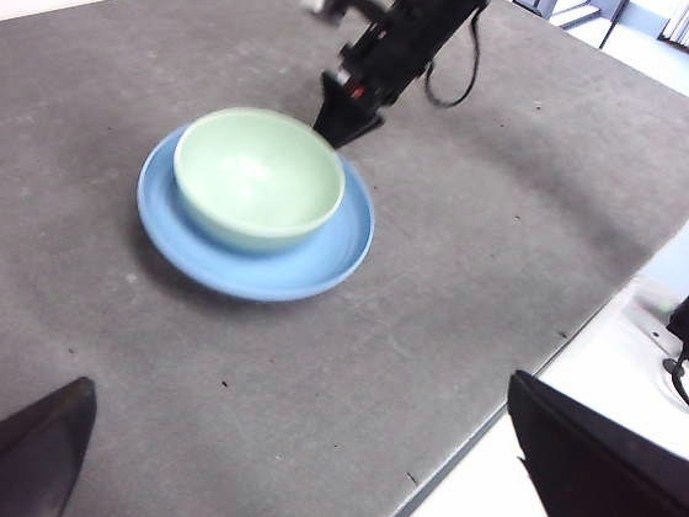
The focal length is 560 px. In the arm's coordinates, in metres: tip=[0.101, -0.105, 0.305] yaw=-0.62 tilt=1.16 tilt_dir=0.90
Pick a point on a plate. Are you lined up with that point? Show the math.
Plate: at (271, 273)
Where the gripper would land if lowered vertically: below the picture
Gap right in the picture ≈ -0.002 m
Gap up in the picture ≈ 0.271 m
Picture right, in the arm's axes = (cos(yaw), sin(yaw)) = (cos(-0.62), sin(-0.62)) = (0.814, -0.581)
Picture up, in the arm's axes = (-sin(yaw), cos(yaw)) = (0.581, 0.814)
Move = gap right × picture right + gap up × picture up = -0.002 × (0.814, -0.581) + 0.271 × (0.581, 0.814) = (0.156, 0.222) m
Goal = tip + move = (0.101, -0.105) + (0.156, 0.222) = (0.257, 0.117) m
Distance to move = √(0.156² + 0.222²) = 0.271 m
Lined up (within 0.02 m)? 0.271 ≥ 0.02, so no
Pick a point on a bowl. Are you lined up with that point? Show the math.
Bowl: at (258, 175)
Where the gripper would land if lowered vertically: below the picture
Gap right in the picture ≈ -0.020 m
Gap up in the picture ≈ 0.369 m
Picture right, in the arm's axes = (cos(yaw), sin(yaw)) = (cos(-0.62), sin(-0.62)) = (0.814, -0.581)
Picture up, in the arm's axes = (-sin(yaw), cos(yaw)) = (0.581, 0.814)
Move = gap right × picture right + gap up × picture up = -0.020 × (0.814, -0.581) + 0.369 × (0.581, 0.814) = (0.198, 0.312) m
Goal = tip + move = (0.101, -0.105) + (0.198, 0.312) = (0.299, 0.207) m
Distance to move = √(0.198² + 0.312²) = 0.370 m
Lined up (within 0.02 m)? 0.370 ≥ 0.02, so no
